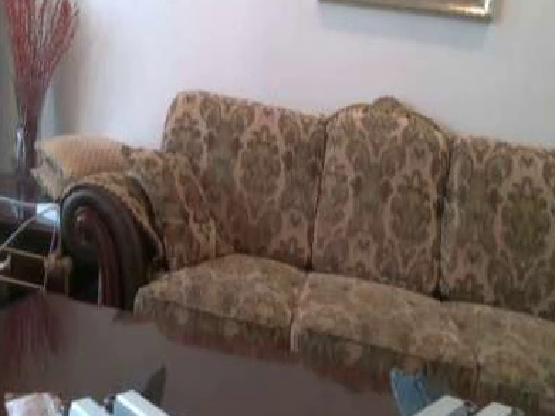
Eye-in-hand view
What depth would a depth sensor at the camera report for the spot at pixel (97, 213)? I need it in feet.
5.2ft
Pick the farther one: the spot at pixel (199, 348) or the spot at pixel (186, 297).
the spot at pixel (186, 297)
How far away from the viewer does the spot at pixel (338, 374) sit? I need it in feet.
3.4ft
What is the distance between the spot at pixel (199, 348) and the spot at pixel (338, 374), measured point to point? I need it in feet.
1.0ft
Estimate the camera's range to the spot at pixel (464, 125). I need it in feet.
7.5ft
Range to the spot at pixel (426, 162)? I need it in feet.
6.7ft
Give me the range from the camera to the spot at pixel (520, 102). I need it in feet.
7.4ft
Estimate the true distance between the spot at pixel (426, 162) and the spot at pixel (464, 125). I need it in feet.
1.3ft
